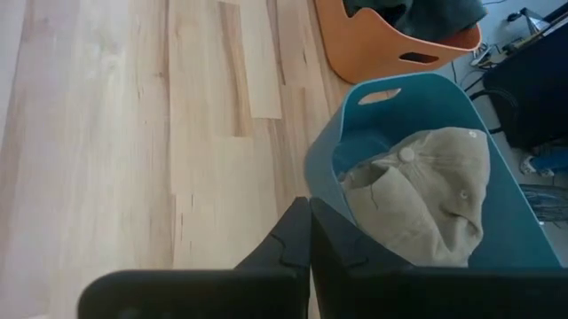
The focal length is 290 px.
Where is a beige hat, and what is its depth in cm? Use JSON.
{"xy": [417, 229], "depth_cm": 24.1}
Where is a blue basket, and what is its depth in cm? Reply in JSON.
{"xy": [366, 128], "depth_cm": 39.1}
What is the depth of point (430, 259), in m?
0.246
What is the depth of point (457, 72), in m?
2.053
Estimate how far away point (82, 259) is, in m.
0.245
